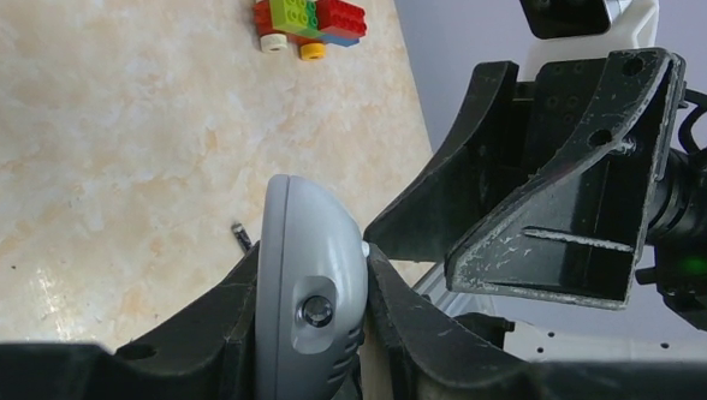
> Estimate how far from the lens point 211,222 is. In meters, please. Number only.
0.458
> Point 188,22 or point 625,135: which one is nearer the camera?
point 625,135
> More than 0.19 m between the camera and point 449,190?
Yes.
> nearer the camera? point 244,386 or point 458,298
point 244,386
> Quick one: depth of point 320,83 in meters? Number only.
0.611
> Let me check the distance from point 244,386 to point 458,298. In meters, please. Number only.
0.786
